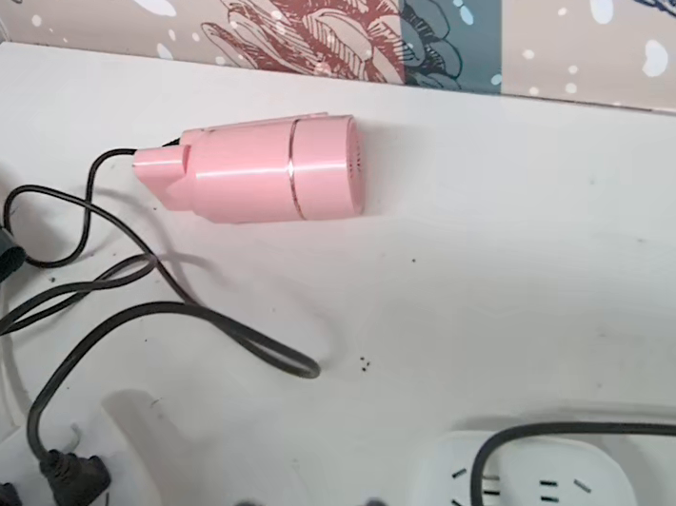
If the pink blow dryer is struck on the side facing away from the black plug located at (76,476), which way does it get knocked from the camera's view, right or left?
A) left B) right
A
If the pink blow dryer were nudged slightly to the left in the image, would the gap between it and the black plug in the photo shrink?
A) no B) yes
B
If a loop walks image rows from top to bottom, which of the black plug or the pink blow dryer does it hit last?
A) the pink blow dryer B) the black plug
B
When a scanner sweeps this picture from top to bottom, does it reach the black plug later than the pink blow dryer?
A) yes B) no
A
